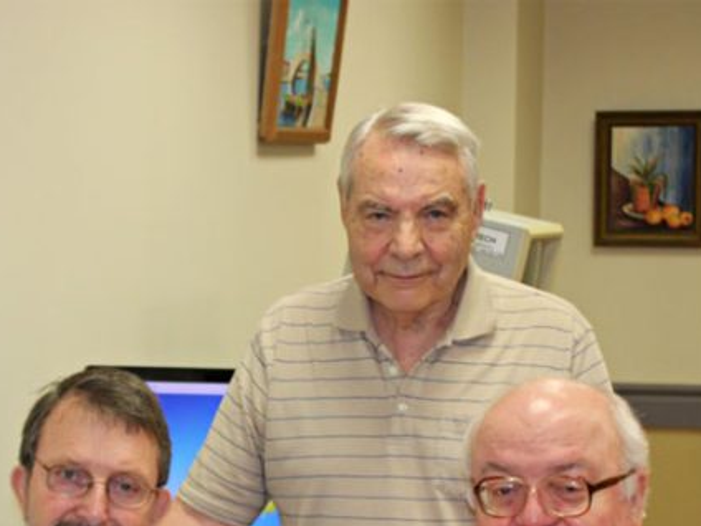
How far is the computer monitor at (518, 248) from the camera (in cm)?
424.2
